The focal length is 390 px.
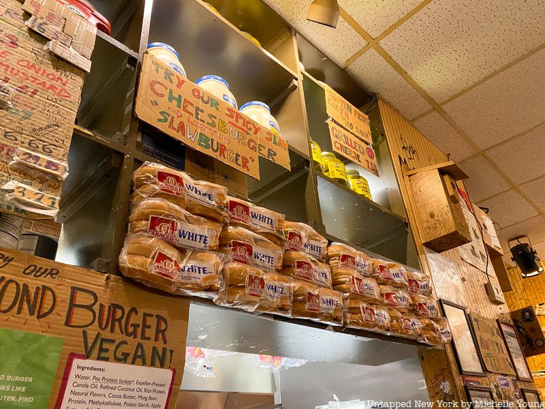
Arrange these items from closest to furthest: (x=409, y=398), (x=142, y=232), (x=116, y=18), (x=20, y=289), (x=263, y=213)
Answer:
(x=20, y=289) < (x=142, y=232) < (x=263, y=213) < (x=116, y=18) < (x=409, y=398)

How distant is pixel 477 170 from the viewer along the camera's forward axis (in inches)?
133

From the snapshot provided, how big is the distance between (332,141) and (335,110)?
236mm

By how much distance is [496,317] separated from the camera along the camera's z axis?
2590 mm

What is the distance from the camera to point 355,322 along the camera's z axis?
1.31m

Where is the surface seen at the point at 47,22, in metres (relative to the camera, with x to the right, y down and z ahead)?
(-0.55, -0.44, 0.96)

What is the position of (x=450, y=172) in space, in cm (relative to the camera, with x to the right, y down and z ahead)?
(102, -18, 224)

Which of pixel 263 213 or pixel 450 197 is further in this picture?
pixel 450 197

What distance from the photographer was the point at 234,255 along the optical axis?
105 cm

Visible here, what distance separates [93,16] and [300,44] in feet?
4.38

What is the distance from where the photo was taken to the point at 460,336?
1977 mm

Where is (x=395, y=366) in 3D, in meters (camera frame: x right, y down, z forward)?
(0.60, 0.79, 1.91)

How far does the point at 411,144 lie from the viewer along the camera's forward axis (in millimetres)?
2736

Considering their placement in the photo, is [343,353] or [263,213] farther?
[343,353]

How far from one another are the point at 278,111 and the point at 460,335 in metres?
1.45

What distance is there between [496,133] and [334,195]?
1.82m

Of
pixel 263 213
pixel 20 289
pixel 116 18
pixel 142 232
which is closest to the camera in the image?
pixel 20 289

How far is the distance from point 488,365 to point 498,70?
1.74m

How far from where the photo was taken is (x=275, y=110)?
2.02 meters

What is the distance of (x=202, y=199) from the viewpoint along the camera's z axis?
1.02 metres

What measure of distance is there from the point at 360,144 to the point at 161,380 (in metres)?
1.66

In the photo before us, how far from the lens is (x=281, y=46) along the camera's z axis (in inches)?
84.5
